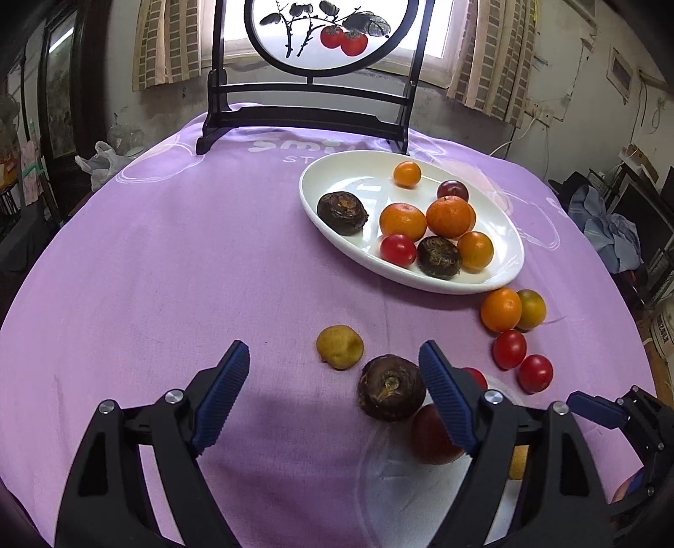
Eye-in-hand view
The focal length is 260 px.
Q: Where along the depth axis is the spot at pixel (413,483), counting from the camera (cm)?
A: 11.2cm
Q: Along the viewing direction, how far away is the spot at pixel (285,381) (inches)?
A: 5.9in
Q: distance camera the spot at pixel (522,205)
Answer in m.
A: 0.355m
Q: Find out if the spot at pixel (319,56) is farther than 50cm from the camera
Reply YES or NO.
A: NO
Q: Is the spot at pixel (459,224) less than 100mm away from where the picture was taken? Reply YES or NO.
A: NO
